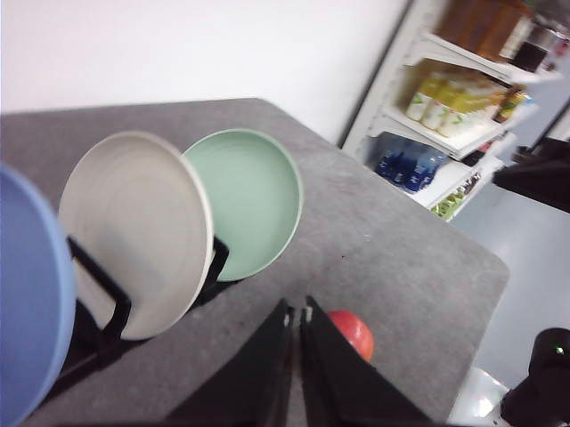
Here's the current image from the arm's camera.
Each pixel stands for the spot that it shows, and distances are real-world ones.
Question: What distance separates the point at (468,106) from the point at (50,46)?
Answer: 56.2 in or so.

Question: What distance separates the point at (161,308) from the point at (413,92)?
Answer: 63.3 in or so.

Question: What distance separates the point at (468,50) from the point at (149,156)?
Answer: 58.1 in or so.

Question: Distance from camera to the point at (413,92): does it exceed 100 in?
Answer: no

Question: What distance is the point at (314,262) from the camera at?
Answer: It's about 26.1 in away.

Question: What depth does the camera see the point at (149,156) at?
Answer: Its depth is about 16.5 in.

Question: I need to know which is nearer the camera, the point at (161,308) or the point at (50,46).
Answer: Going with the point at (161,308).

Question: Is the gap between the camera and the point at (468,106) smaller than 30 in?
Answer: no

